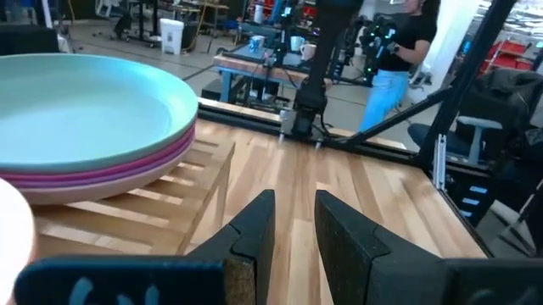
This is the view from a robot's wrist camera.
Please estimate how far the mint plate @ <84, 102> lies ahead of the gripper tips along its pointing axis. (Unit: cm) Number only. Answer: 19.1
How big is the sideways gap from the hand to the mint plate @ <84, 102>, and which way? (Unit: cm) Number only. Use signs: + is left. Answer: 21.0
